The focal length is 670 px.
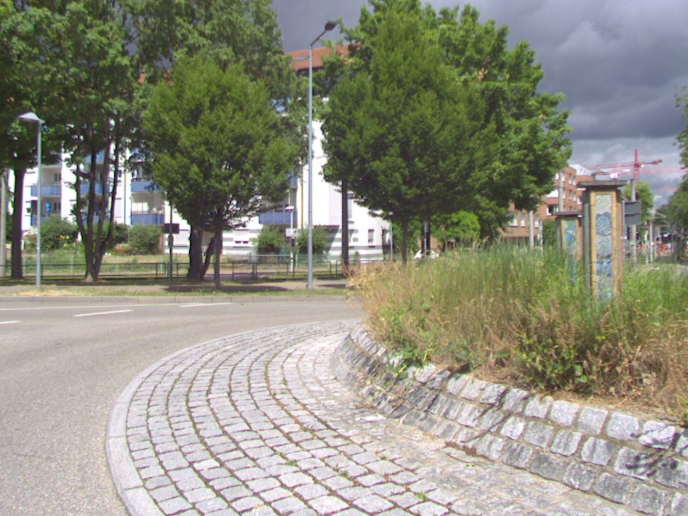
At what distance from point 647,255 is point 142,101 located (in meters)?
17.5

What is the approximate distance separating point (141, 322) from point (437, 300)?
8.31 meters

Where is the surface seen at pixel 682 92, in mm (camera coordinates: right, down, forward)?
(35106, -16816, 71305)

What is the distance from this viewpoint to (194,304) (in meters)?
17.9

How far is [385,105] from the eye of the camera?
20393 millimetres

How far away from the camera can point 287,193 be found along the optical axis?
1975 cm

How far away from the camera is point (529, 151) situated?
92.7ft

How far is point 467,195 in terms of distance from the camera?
21.3 meters

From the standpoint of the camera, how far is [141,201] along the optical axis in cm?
5523

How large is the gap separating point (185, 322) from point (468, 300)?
8758 millimetres

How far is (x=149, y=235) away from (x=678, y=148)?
51936 millimetres

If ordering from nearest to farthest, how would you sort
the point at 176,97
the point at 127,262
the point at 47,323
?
the point at 47,323
the point at 176,97
the point at 127,262

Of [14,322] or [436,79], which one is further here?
[436,79]

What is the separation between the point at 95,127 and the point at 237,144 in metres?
8.04

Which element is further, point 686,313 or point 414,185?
point 414,185

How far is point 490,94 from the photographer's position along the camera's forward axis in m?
30.3

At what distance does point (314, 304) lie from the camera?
18765mm

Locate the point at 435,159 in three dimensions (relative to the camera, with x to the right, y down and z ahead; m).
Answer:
(2.76, -2.92, 20.47)

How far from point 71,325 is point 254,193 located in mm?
7543

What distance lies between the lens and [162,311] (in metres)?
16.1

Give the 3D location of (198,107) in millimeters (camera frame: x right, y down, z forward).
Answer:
(-4088, -4095, 18229)

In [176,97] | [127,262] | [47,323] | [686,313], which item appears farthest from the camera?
[127,262]

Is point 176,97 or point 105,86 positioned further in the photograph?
point 105,86
